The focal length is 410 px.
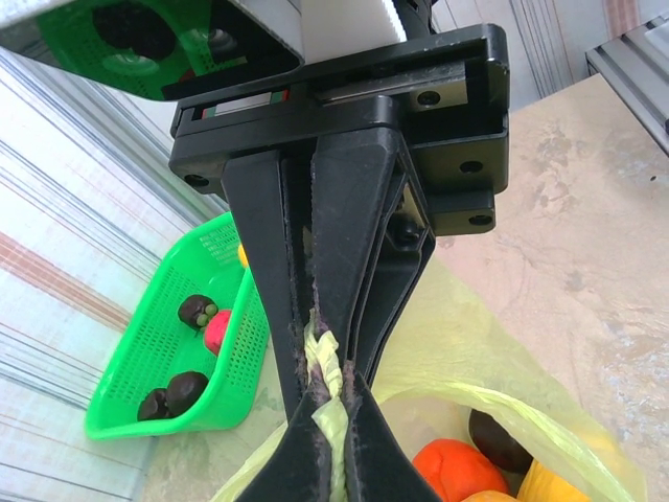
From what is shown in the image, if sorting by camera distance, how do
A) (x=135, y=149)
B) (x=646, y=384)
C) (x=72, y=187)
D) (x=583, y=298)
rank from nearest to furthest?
(x=646, y=384) → (x=583, y=298) → (x=72, y=187) → (x=135, y=149)

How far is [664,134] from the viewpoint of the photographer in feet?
1.415

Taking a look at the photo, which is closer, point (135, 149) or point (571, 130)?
point (571, 130)

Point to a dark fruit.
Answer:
[500,439]

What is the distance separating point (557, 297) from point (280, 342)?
36.7 cm

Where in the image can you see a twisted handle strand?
(328, 350)

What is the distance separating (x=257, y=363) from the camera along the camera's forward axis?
1.808 ft

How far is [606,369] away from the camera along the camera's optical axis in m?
0.328

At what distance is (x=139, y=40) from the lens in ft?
0.236

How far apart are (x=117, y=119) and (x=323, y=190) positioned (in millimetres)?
771

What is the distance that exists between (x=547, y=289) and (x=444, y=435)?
0.173 meters

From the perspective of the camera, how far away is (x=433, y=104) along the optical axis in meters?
0.106

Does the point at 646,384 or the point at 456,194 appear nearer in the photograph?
the point at 456,194

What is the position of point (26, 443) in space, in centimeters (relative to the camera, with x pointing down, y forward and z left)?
(24.3, 50.3, 37.8)

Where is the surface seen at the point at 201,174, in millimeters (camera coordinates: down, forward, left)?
(-23, 126, 40)

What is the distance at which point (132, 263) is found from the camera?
2.333 feet

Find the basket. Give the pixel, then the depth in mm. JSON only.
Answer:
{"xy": [136, 356], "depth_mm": 638}

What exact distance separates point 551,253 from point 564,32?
1.186ft

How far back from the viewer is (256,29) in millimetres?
71

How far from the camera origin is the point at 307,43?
10.5cm
